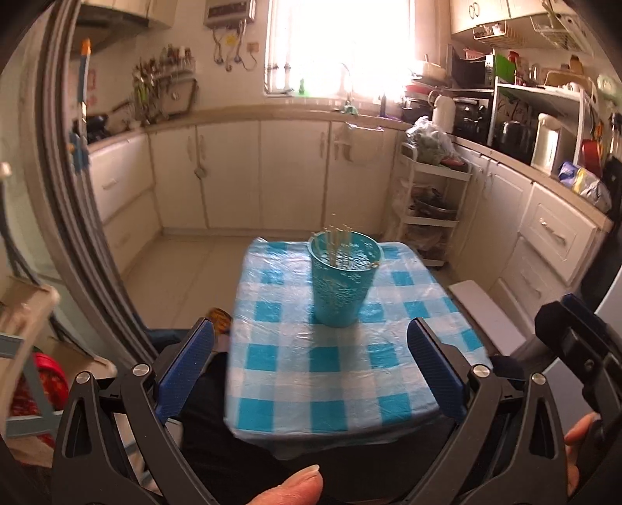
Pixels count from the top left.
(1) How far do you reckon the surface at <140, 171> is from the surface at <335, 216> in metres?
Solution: 1.21 m
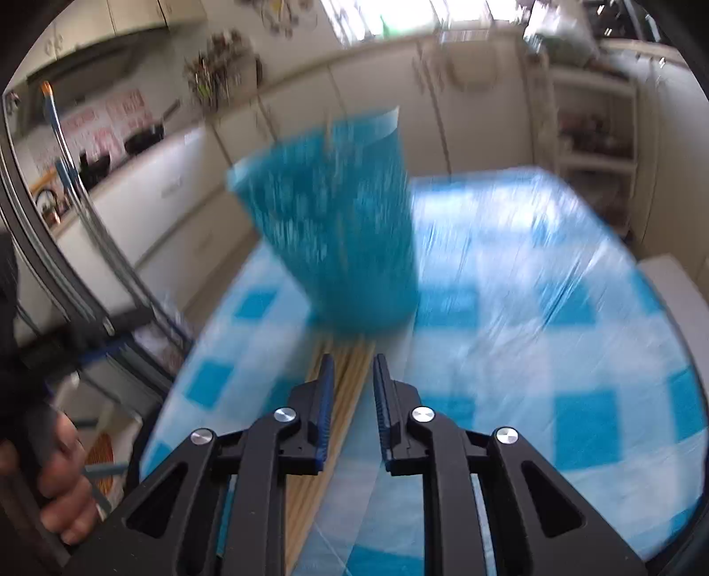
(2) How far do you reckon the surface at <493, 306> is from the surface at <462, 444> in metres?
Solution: 0.18 m
